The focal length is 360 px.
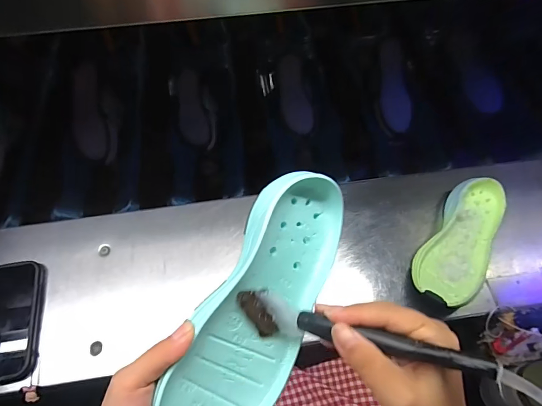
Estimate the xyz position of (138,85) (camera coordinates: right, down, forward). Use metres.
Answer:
(-0.257, -0.228, 0.705)

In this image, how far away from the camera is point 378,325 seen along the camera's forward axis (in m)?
0.229

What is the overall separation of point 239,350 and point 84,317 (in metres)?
0.327

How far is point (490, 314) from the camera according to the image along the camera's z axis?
51.2cm

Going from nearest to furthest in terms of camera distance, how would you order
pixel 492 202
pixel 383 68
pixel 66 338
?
pixel 66 338 → pixel 492 202 → pixel 383 68

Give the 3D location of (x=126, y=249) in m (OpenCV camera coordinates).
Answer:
(-0.219, 0.070, 0.550)

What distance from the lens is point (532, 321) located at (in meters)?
0.464

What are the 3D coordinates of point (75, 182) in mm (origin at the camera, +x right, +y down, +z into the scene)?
(-345, -37, 643)

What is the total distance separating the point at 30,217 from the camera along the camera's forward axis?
0.610 m

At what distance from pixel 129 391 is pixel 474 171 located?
614 millimetres

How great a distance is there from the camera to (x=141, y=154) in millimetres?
662

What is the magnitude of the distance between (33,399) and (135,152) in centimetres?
40.0

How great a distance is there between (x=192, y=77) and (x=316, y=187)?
488mm

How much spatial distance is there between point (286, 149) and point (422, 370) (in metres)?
0.526

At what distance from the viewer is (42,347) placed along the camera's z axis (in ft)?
1.590

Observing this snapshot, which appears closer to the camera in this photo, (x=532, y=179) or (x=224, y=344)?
(x=224, y=344)

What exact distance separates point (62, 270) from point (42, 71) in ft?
1.668

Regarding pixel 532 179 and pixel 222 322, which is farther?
pixel 532 179

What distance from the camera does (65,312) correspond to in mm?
502

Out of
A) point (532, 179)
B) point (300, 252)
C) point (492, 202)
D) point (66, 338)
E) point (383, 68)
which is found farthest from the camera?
point (383, 68)

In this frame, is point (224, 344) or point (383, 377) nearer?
point (383, 377)

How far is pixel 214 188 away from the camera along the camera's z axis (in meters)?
0.748

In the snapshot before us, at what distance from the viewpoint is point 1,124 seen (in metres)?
0.666
